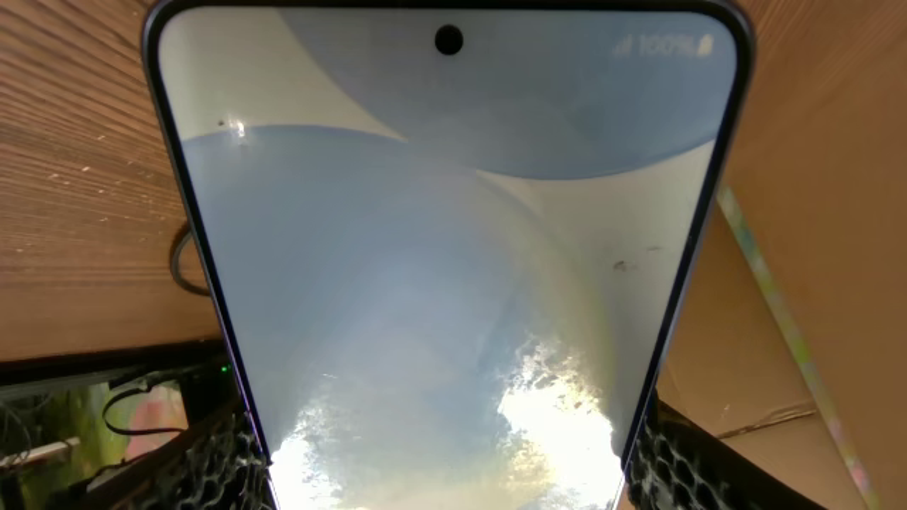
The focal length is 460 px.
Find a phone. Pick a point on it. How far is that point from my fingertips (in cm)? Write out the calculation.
Where the fingertips would meet: pixel (450, 418), depth ~ 9.5 cm
Phone: pixel (448, 156), depth ~ 6.4 cm
Ahead = object depth - fingertip depth = 6.4 - 9.5 = -3.1 cm
Right of the fingertips ~ 0.0 cm
Down from the fingertips ~ -4.7 cm
Straight-line distance = sqrt(ahead**2 + right**2 + down**2) = sqrt((-3.1)**2 + 0.0**2 + (-4.7)**2) = 5.6 cm
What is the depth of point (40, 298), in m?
0.275
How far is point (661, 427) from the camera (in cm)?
8.0
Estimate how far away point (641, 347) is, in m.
0.078
